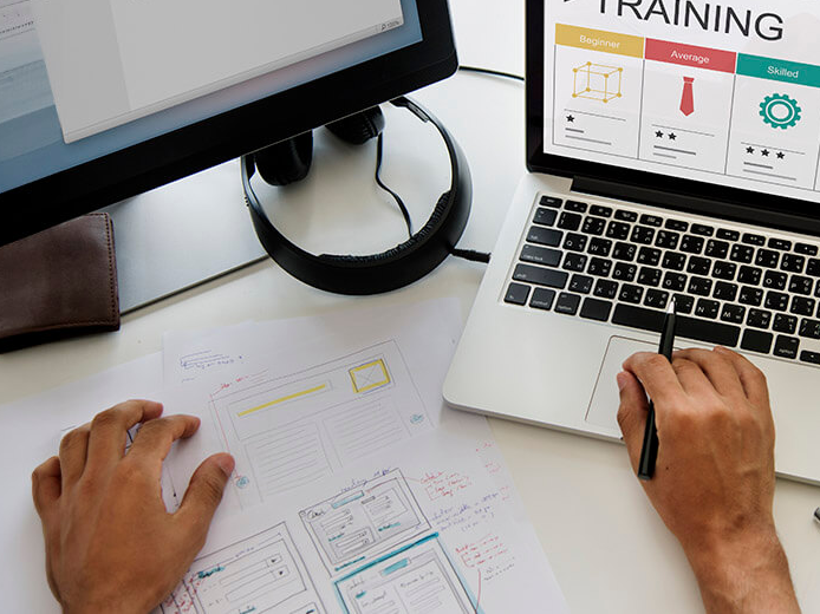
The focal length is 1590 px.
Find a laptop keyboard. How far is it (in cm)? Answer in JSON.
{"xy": [707, 283], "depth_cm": 111.5}
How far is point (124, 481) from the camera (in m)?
1.02
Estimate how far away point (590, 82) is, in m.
1.12
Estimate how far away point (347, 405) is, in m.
1.08
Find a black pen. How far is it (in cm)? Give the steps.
Pixel: (651, 410)
Endpoints: (643, 478), (672, 298)
Size in the image = √((672 − 643)² + (478 − 298)²) = 182 px
Actual size ≈ 11.7 cm
Depth = focal length × actual size / size in the image = 1590 × 11.7 / 182 = 102.2 cm
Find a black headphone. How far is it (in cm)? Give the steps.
Pixel: (373, 265)
Endpoints: (243, 196), (464, 224)
Size in the image = √((464 − 243)² + (224 − 196)²) = 223 px
Actual size ≈ 16.1 cm
Depth = focal length × actual size / size in the image = 1590 × 16.1 / 223 = 114.8 cm
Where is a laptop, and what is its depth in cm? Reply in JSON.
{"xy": [721, 193], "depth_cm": 114.1}
